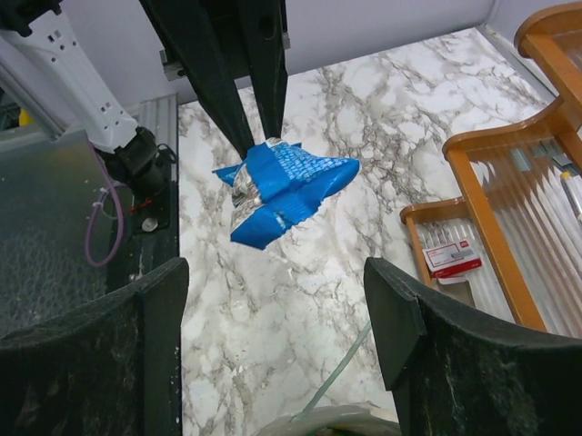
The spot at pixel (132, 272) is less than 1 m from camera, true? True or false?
true
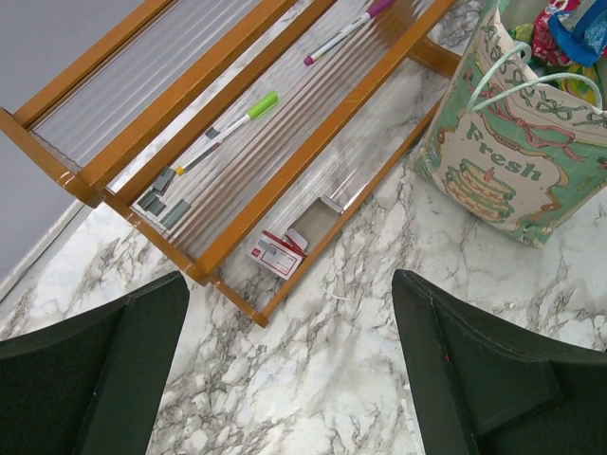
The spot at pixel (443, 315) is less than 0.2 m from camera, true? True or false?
true
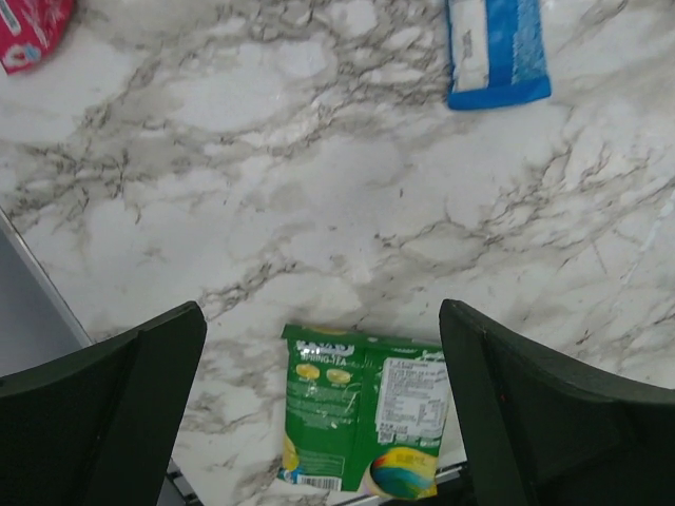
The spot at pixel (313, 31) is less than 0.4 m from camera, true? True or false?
true
